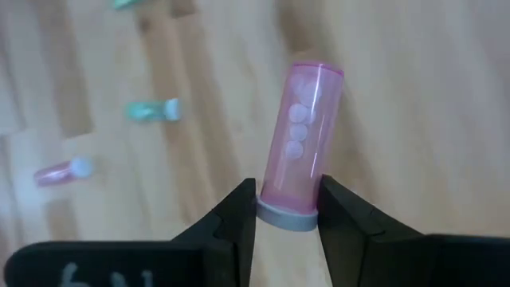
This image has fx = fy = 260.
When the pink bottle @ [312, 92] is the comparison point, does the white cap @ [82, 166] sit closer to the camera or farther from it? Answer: farther
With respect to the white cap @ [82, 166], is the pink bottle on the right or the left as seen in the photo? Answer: right
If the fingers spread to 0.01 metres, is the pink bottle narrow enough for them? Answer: no
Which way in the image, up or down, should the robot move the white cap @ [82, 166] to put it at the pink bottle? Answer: up
